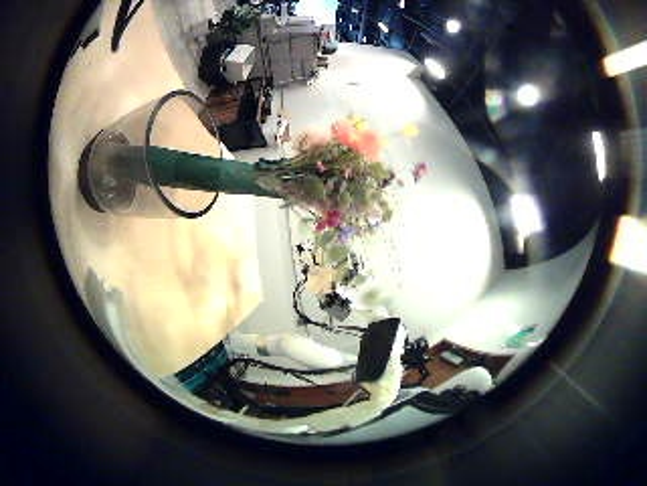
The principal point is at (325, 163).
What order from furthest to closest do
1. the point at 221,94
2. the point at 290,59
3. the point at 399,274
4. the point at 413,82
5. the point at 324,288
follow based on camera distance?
1. the point at 413,82
2. the point at 290,59
3. the point at 221,94
4. the point at 399,274
5. the point at 324,288

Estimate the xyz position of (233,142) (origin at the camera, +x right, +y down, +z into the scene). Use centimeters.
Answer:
(-102.0, -23.9, 152.3)

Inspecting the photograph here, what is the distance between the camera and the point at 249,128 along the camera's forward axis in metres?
1.405

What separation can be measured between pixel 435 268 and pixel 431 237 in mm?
321

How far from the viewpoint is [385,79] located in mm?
2425

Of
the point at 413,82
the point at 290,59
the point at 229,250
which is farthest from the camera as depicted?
the point at 413,82

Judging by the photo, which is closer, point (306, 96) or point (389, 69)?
point (306, 96)

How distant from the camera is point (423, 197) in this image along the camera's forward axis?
1443 mm

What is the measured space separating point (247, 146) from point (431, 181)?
215.1 centimetres

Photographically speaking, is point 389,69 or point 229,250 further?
point 389,69

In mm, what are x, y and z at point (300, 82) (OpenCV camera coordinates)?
(-414, -1330, 2272)

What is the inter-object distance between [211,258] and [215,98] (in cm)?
180.1

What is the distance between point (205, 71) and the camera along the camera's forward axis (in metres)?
1.225

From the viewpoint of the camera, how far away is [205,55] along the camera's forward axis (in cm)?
124.0

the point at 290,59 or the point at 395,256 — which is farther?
the point at 290,59

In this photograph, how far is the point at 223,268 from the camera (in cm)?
42.5

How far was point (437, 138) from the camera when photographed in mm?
1859

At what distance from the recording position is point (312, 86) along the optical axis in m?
2.256

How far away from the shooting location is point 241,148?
5.396ft

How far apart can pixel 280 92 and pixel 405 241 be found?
250.3 cm

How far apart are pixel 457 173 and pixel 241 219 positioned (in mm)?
2381

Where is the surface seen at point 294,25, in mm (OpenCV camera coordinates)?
(-454, -1991, 1671)

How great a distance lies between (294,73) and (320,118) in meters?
0.877
